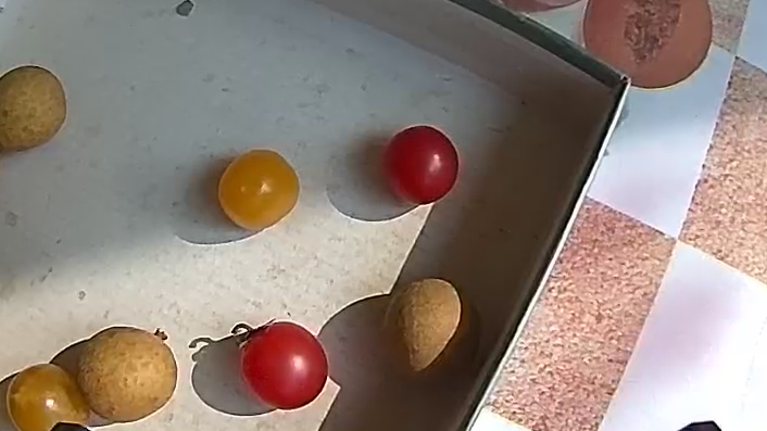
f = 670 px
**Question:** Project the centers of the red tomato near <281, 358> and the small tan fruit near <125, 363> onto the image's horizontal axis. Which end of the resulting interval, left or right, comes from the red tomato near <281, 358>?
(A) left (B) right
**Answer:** (B) right

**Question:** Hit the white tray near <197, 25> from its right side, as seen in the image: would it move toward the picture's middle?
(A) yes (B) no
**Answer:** (B) no

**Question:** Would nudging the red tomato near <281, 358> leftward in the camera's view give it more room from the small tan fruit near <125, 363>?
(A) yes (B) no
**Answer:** (B) no

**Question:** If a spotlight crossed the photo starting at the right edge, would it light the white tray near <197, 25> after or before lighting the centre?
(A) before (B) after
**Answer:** (B) after

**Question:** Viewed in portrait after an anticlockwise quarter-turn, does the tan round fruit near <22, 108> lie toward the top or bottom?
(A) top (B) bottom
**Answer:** (B) bottom

